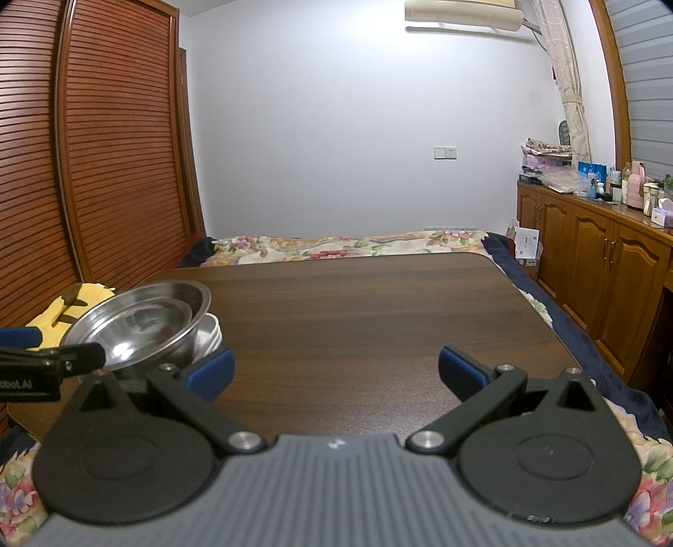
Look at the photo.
Camera-to-nested bowls @ column 125, row 328 range? -> ~29.2cm.
Depth-wise, which is further back, pixel column 253, row 126 or the slatted wardrobe @ column 117, row 168? -> Pixel column 253, row 126.
Pixel column 170, row 148 — depth? -> ~125.5cm.
Seen from the camera, which is farther off, pixel column 199, row 378 or pixel column 585, row 156? -> Pixel column 585, row 156.
the depth at pixel column 487, row 94? -> ~182.5cm.
Please verify whether the lens is less than 10cm from pixel column 192, row 433. Yes or no? -> Yes.
